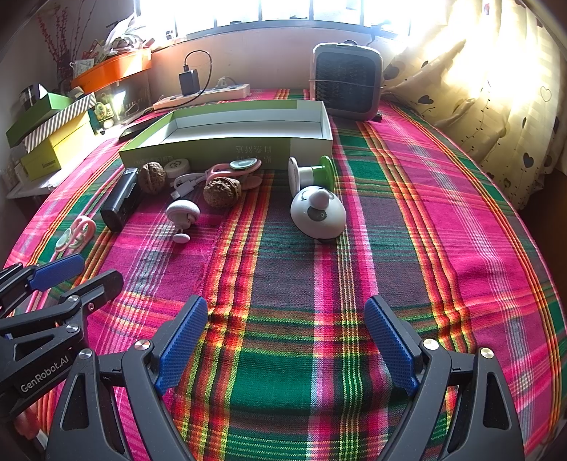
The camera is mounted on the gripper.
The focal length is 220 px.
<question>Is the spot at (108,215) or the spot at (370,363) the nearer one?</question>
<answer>the spot at (370,363)</answer>
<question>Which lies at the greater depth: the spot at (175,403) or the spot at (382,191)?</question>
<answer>the spot at (382,191)</answer>
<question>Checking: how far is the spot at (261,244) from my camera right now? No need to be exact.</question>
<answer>around 15 cm</answer>
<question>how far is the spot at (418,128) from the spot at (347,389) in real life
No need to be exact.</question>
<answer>around 45 cm</answer>
